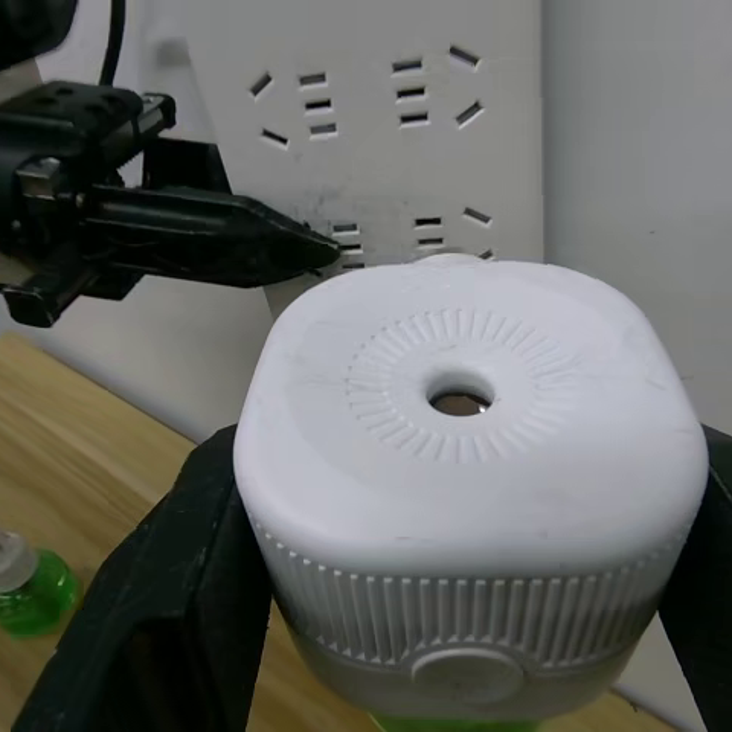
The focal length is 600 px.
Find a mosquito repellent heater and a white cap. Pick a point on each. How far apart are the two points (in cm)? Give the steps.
Mosquito repellent heater: pixel (470, 446), depth ≈ 7.0 cm
White cap: pixel (2, 557), depth ≈ 32.2 cm
Offset across the image ≈ 24.4 cm
Depth offset = 32.2 - 7.0 = 25.2 cm
Distance = √(offset across the image² + depth offset²) = √(24.4² + 25.2²) = 35.1 cm
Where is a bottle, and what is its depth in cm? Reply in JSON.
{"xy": [29, 587], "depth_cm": 33.2}
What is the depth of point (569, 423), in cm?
7.2
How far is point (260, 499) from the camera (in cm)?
6.6
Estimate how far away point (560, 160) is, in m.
0.18
